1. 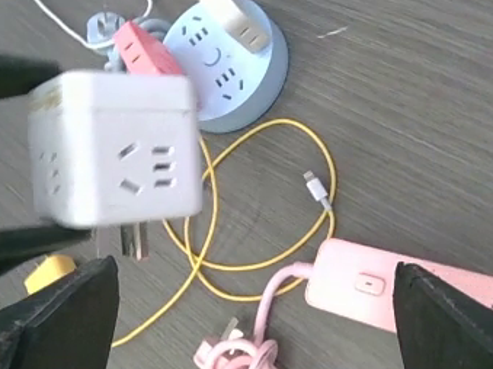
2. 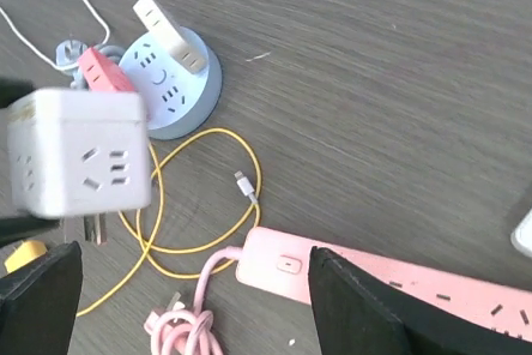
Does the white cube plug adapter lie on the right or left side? Left.
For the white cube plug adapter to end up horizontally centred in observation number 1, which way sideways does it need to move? Right.
